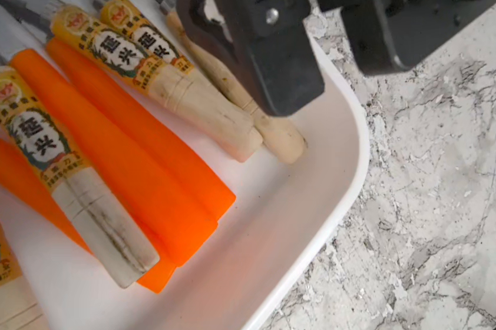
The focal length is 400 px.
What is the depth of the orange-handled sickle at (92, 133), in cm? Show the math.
Actual size ≈ 14.6 cm
Edges: (18, 53), (198, 247)
Apparent size = sqrt((198 - 18)^2 + (247 - 53)^2) = 265 px
Distance from the camera = focal length * actual size / apparent size = 400 * 14.6 / 265 = 22.0 cm
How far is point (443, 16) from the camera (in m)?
0.10
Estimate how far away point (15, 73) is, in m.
0.22
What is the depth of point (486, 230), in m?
0.37
